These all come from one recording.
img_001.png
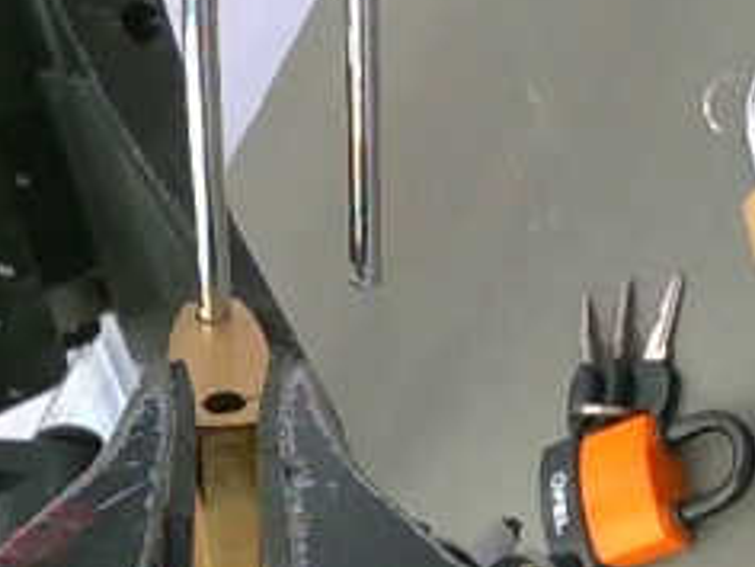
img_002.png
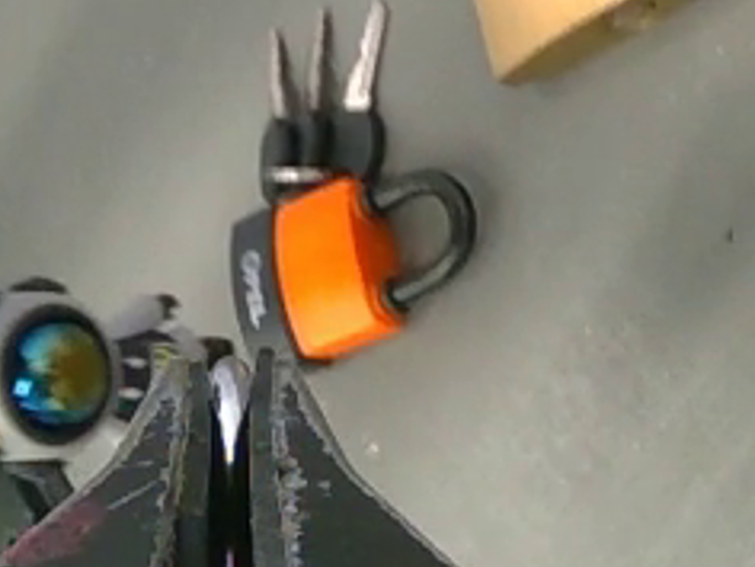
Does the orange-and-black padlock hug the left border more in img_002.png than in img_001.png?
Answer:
yes
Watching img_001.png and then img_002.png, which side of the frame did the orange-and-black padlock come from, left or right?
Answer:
right
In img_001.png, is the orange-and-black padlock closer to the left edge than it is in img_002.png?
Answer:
no
